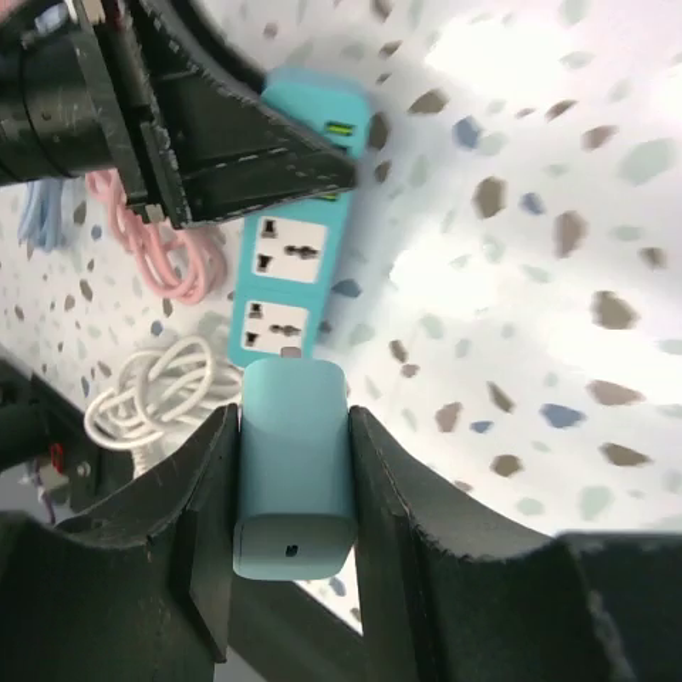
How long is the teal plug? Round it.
5 centimeters

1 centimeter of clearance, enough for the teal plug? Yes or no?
no

